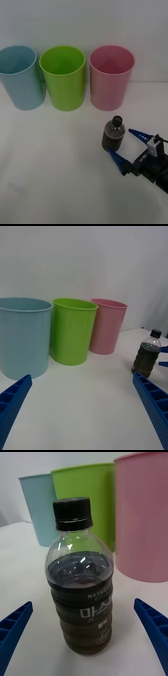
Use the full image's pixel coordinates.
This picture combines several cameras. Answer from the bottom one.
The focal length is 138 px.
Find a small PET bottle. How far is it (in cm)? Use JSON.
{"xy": [81, 585], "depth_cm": 11.4}
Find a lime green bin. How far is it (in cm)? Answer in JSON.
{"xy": [100, 497], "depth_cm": 31.0}
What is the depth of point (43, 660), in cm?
18.0
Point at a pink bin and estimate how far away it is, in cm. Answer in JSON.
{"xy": [143, 518], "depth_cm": 23.3}
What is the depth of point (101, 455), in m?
0.391
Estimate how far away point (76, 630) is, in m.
0.146
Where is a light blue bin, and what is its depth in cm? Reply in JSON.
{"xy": [39, 508], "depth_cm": 43.2}
